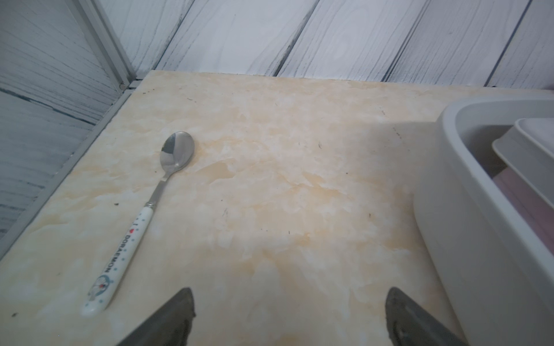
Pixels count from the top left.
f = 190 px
The z-distance from the camera to the spot at (497, 305) is 4.6 inches.
Comparing the spot at (397, 219) and the spot at (354, 72), the smaller distance from the camera belongs to the spot at (397, 219).
Of the spot at (58, 288) and the spot at (441, 45), the one in front from the camera's view is the spot at (58, 288).
Measured from the camera, the spot at (222, 238) is 6.8 inches away.
The spot at (106, 310) is at a depth of 5.4 inches.
